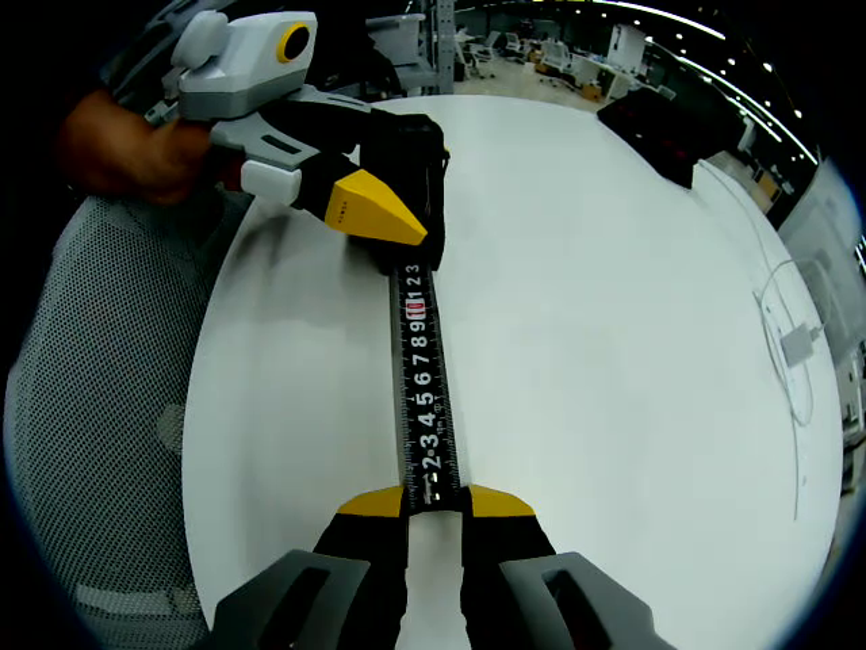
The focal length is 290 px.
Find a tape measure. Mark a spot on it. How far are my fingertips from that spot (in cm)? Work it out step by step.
Where the fingertips would meet: pixel (444, 475), depth ~ 12.5 cm
Tape measure: pixel (425, 423), depth ~ 11.7 cm
Ahead = object depth - fingertip depth = 11.7 - 12.5 = -0.8 cm
Right of the fingertips ~ -0.8 cm
Down from the fingertips ~ -2.9 cm
Total distance = sqrt(ahead**2 + right**2 + down**2) = sqrt((-0.8)**2 + (-0.8)**2 + (-2.9)**2) = 3.1 cm
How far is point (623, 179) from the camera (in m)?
0.24
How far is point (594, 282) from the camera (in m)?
0.18
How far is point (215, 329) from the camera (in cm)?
16.7
